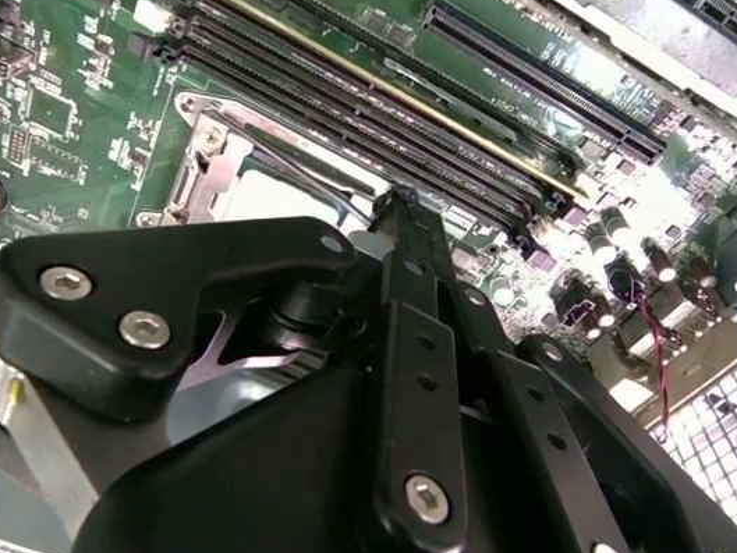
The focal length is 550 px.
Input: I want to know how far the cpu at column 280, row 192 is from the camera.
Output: Depth: 20.3 centimeters.
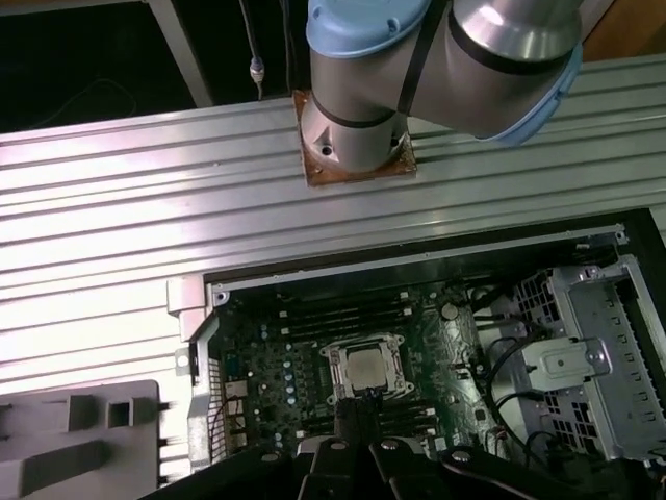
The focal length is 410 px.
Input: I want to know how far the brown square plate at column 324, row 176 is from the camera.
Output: Depth: 57.8 centimeters.
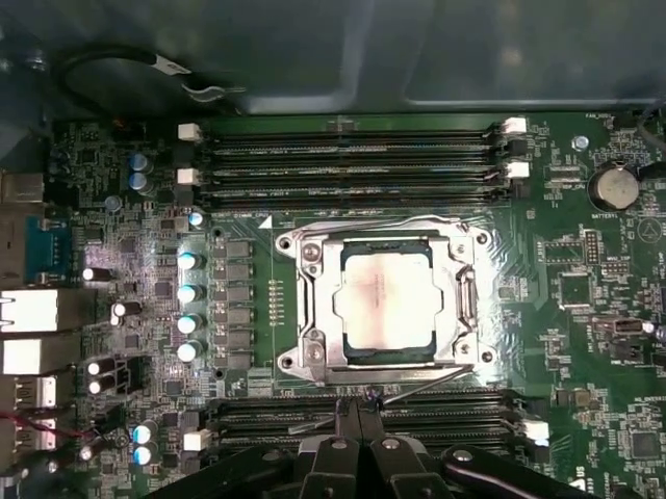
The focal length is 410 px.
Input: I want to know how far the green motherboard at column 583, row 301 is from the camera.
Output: Depth: 19.8 centimeters.
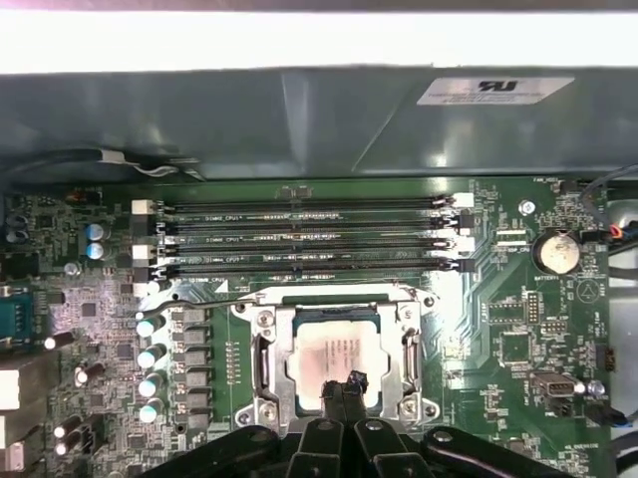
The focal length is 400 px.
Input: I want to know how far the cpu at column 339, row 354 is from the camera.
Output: Depth: 19.2 centimeters.
